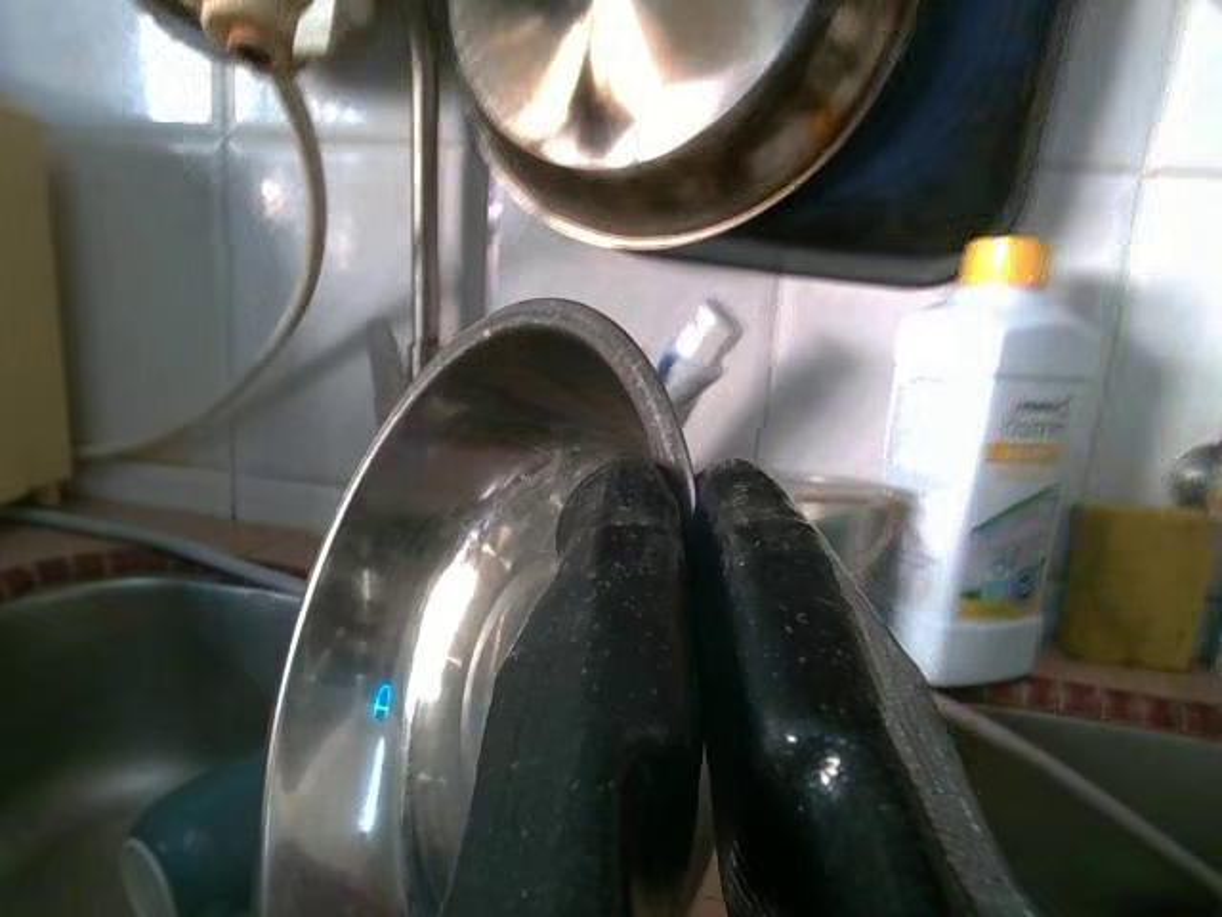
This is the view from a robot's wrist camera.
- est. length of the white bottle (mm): 223
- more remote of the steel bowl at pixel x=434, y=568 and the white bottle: white bottle
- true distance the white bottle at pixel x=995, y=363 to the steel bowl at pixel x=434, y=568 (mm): 277
